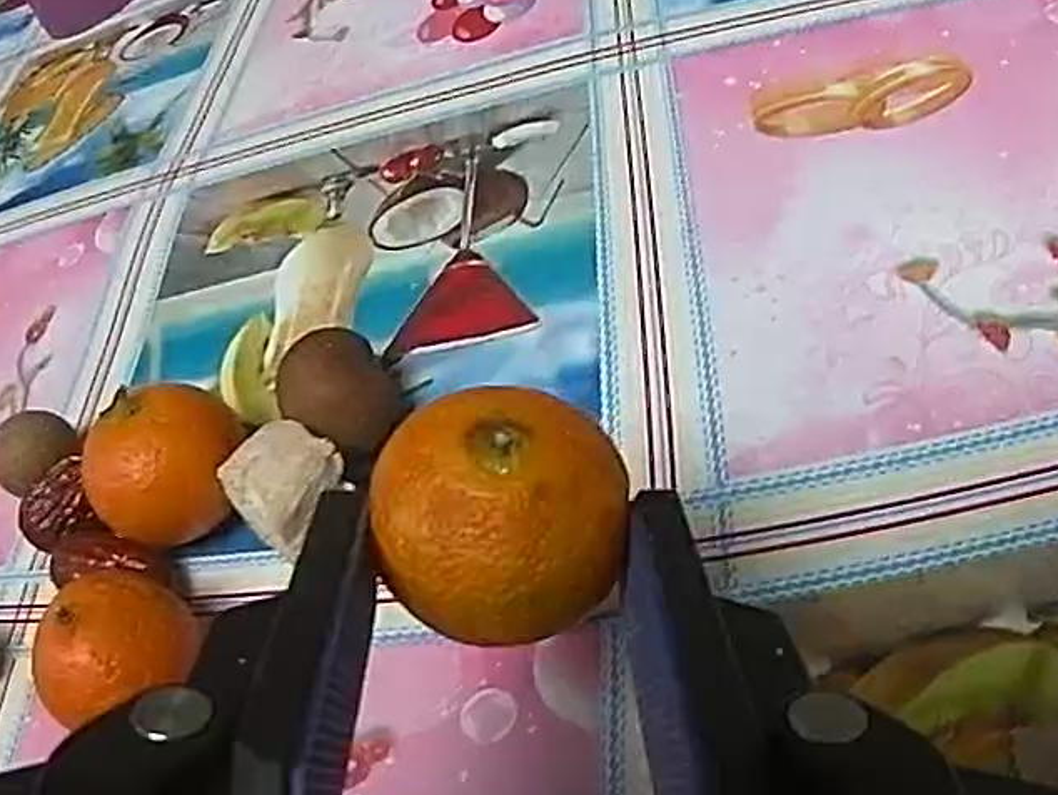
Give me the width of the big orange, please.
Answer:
1.2 inches.
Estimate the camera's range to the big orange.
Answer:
4.3 inches.
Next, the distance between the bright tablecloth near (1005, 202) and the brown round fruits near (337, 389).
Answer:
5.5 inches.
